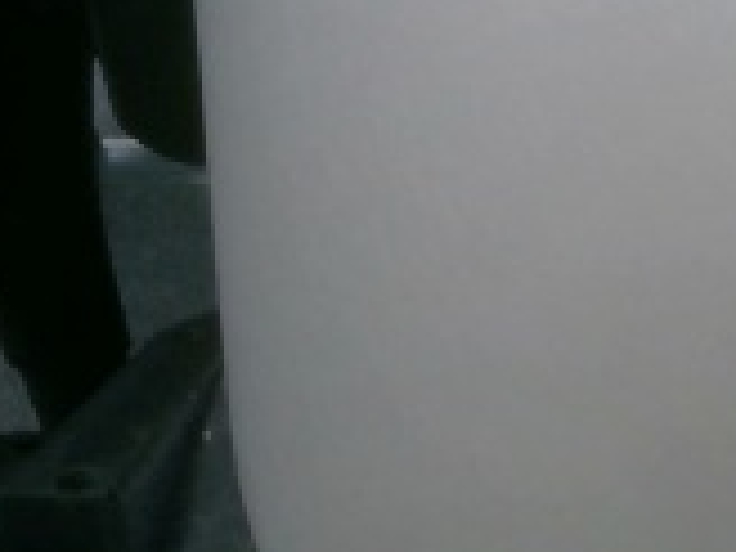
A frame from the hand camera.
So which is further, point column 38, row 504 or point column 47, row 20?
point column 47, row 20

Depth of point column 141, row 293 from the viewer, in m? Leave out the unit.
1.136

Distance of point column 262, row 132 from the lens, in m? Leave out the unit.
0.064

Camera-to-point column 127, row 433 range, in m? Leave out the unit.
0.075

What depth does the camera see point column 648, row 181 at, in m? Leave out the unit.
0.052

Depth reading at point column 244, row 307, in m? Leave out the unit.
0.069

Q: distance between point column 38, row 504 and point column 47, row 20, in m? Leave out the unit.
0.324

